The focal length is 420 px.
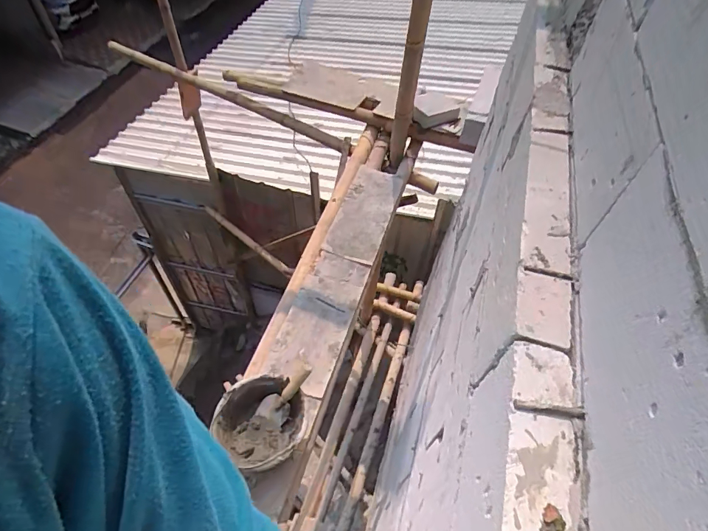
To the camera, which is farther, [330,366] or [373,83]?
[373,83]

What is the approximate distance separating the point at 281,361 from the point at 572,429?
1.10m

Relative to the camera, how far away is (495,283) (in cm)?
74.4

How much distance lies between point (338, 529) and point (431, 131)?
2.32m

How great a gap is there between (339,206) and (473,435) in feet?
4.53

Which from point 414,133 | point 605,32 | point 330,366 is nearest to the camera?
point 605,32

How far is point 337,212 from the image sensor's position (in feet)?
6.15

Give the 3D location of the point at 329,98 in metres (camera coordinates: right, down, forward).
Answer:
(-0.131, -0.887, 2.205)

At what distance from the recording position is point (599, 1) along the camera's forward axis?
35.22 inches

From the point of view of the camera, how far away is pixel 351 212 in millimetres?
1859

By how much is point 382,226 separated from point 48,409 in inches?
67.09

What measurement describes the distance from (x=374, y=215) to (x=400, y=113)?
23.02 inches

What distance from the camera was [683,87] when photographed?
1.484 ft

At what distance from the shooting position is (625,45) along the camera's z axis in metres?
0.67

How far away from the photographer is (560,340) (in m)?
0.54

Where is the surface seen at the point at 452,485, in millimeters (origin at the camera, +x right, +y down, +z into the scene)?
(150, 336, 634)

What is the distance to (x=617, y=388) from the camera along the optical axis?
41.6cm

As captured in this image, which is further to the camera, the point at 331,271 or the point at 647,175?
the point at 331,271

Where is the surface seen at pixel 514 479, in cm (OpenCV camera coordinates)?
(16.9, 22.5, 43.8)

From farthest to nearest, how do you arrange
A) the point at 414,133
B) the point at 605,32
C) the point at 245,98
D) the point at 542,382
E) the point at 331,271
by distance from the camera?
the point at 245,98 > the point at 414,133 > the point at 331,271 > the point at 605,32 > the point at 542,382

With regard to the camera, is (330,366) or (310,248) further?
(310,248)

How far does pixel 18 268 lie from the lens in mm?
126

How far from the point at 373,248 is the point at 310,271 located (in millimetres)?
274
